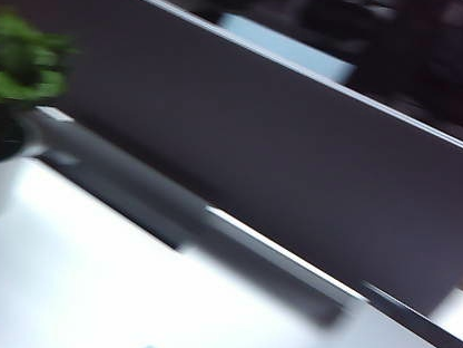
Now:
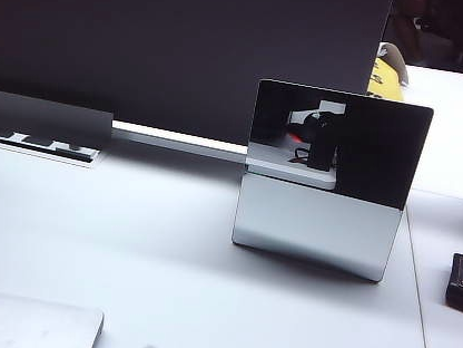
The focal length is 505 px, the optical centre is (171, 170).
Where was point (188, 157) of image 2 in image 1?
[276, 272]
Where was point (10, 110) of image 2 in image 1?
[121, 168]
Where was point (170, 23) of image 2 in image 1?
[299, 151]
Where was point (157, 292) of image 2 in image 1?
out of view
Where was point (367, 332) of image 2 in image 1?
out of view
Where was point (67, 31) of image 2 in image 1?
[195, 119]
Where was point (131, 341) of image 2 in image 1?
out of view
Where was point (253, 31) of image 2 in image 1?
[381, 189]
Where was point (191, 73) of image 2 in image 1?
[305, 199]
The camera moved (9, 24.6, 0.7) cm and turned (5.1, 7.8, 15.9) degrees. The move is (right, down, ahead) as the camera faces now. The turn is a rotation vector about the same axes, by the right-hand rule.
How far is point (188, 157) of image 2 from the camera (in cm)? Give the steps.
Match in image 1: (276, 272)
Lens distortion: small
Without the rotation = (276, 272) rotated by (-5.1, -7.8, -15.9) degrees = (238, 293)
Shift in y = 293 - 157 = 136 px
Pixels from centre = 293 - 170 = 123 px
Depth = (focal length * move down - pixels from centre * move ahead) / shift = (505 * 24.6 - 123 * 0.7) / 136 = (12423 - 86.1) / 136 = 12336.9 / 136 = 90.7 cm
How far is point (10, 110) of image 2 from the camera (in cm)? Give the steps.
Match in image 1: (121, 168)
Lens distortion: small
Without the rotation = (121, 168) rotated by (-5.1, -7.8, -15.9) degrees = (58, 237)
Shift in y = 237 - 110 = 127 px
Pixels from centre = 237 - 170 = 67 px
Depth = (focal length * move down - pixels from centre * move ahead) / shift = (505 * 24.6 - 67 * 0.7) / 127 = (12423 - 46.9) / 127 = 12376.1 / 127 = 97.4 cm
